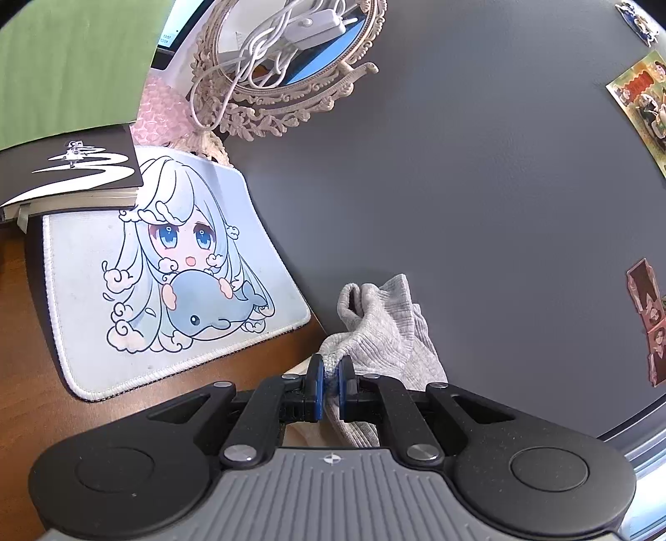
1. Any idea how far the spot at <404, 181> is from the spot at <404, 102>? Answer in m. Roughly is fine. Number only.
0.07
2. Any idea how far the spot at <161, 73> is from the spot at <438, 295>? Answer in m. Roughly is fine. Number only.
0.37
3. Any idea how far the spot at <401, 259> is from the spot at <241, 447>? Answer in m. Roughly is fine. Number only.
0.22
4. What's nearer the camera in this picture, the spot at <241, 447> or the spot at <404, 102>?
spot at <241, 447>
